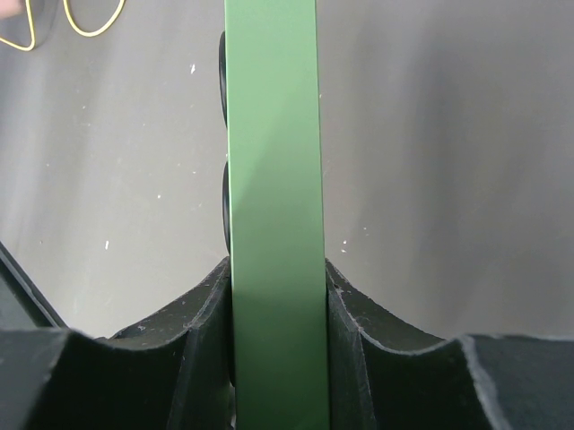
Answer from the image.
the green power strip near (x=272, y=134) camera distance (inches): 4.2
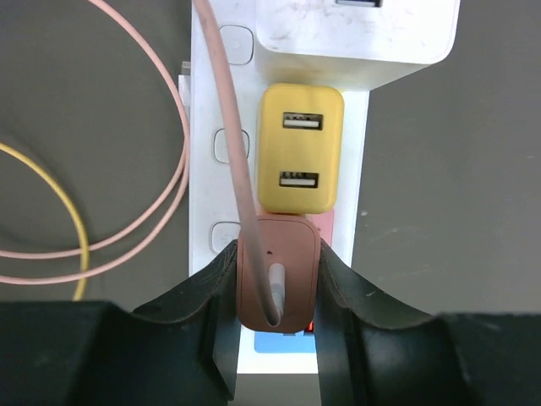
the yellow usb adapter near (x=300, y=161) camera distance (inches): 4.1
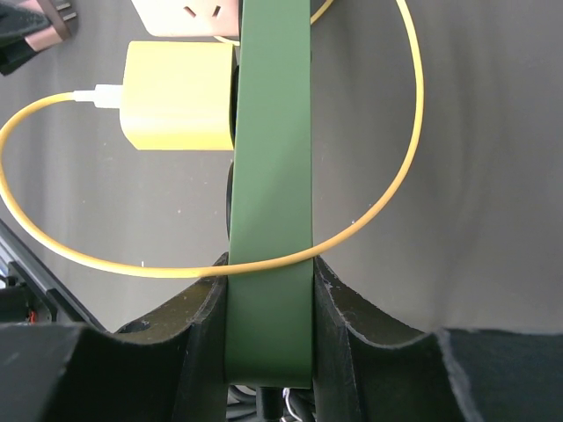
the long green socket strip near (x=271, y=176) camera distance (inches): 4.9
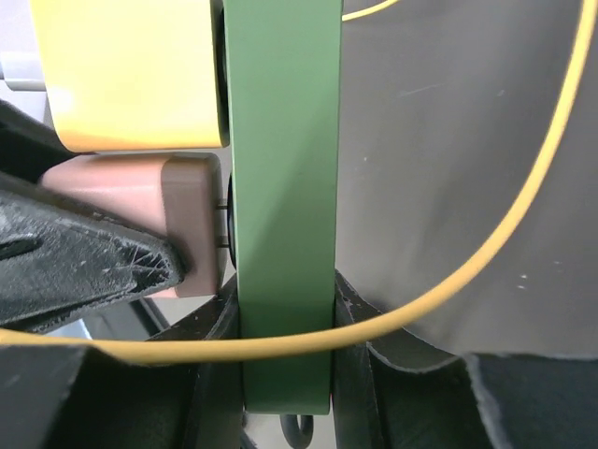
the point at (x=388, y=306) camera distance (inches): 8.8
